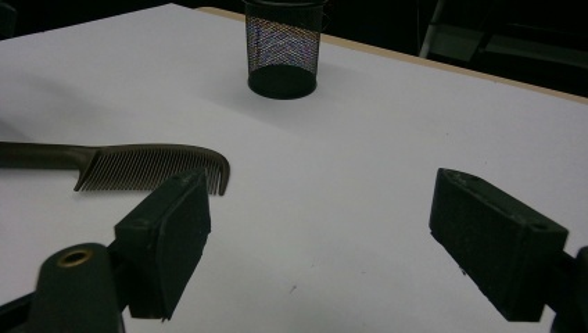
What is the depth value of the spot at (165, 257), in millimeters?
66 mm, roughly.
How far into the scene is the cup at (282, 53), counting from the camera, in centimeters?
Looks like 30.4 cm.
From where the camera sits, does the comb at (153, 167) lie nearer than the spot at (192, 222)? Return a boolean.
False
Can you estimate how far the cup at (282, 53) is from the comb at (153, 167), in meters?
Just about 0.166 m.
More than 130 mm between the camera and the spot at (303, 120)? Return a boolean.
True
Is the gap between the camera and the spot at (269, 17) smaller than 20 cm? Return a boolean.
False
